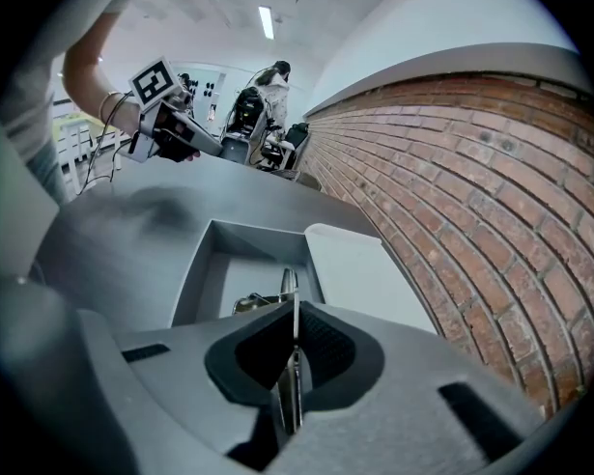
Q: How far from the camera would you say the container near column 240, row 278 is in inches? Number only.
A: 6.8
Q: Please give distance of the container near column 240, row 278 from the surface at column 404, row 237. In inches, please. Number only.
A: 18.3
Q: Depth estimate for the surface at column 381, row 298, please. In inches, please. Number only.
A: 5.4
